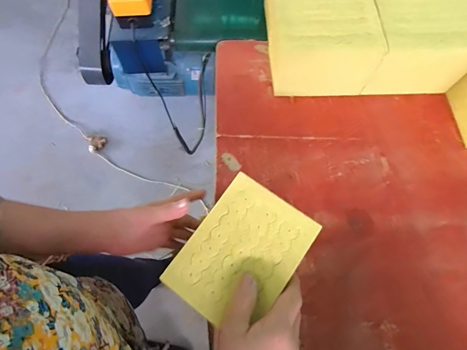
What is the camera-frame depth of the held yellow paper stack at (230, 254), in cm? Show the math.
Opposite edges: (283, 199), (198, 313)
Actual size parallel to the image plane ~ 16.3 cm
Size in pixels = sqrt((283 - 198)**2 + (313 - 199)**2) = 142 px
Focal length ~ 300 px
Distance = focal length * actual size / size in pixels = 300 * 16.3 / 142 = 34.4 cm
